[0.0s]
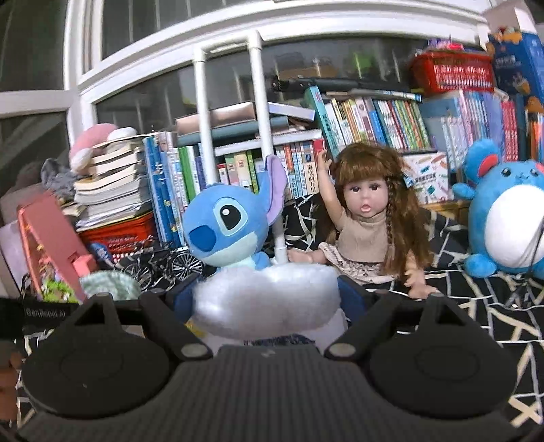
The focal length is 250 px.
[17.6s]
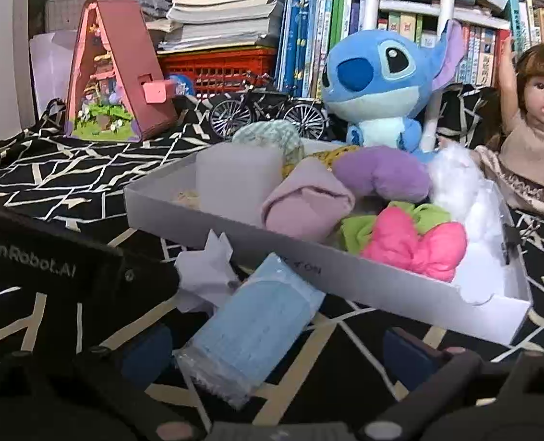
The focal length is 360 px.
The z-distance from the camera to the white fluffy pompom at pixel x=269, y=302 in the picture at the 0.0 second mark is 5.0 inches.
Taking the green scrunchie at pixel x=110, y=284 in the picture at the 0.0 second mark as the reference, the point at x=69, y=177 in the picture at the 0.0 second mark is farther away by 13.0 inches.
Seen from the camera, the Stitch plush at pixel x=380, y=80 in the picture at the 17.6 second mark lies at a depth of 14.9 inches.
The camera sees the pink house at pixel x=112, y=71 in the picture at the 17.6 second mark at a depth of 20.0 inches.
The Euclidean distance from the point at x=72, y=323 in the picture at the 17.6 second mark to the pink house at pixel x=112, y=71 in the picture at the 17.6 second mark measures 18.3 inches.
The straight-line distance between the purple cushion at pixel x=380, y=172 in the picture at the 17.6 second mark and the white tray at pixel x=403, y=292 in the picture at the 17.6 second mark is 4.2 inches.
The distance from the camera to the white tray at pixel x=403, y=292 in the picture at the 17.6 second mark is 7.8 inches.
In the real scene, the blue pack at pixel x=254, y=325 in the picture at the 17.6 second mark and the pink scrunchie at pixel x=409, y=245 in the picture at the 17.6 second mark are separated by 3.9 inches, point to point.
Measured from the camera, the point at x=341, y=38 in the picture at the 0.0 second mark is 23.0 inches away.
